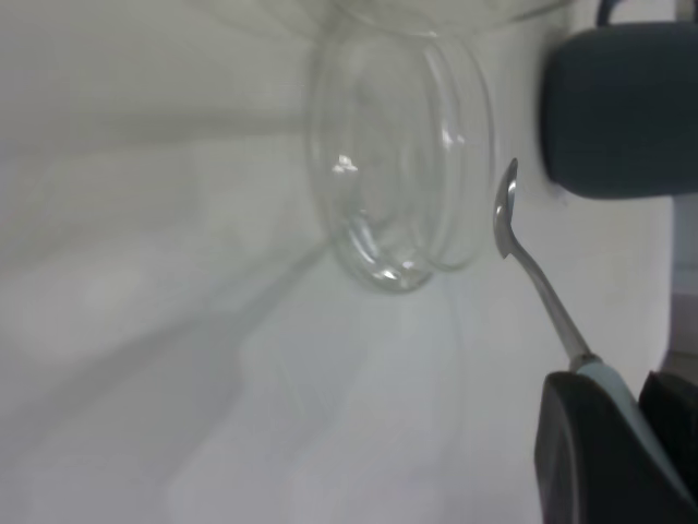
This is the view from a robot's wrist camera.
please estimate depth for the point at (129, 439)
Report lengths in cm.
14.7cm.

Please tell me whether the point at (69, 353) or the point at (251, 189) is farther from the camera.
The point at (251, 189).

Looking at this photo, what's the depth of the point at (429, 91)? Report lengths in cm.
25.4cm.

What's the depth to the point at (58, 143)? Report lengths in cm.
12.8cm.

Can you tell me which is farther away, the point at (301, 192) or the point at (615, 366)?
The point at (615, 366).

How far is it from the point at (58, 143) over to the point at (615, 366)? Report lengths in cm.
54.2cm.

